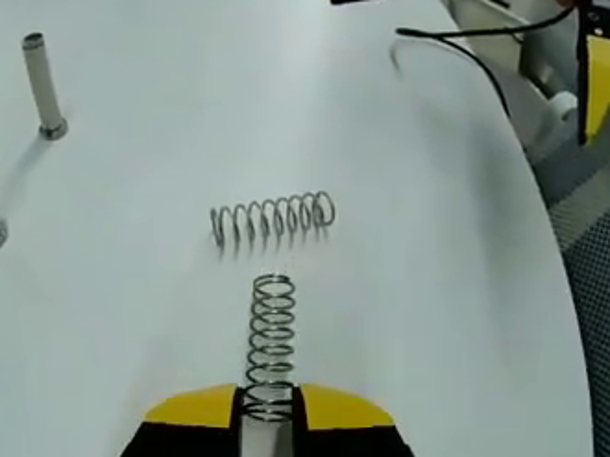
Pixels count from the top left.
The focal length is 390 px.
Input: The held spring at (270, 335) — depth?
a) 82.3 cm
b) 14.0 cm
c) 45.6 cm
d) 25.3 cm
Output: b
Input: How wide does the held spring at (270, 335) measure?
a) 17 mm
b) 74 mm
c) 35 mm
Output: a
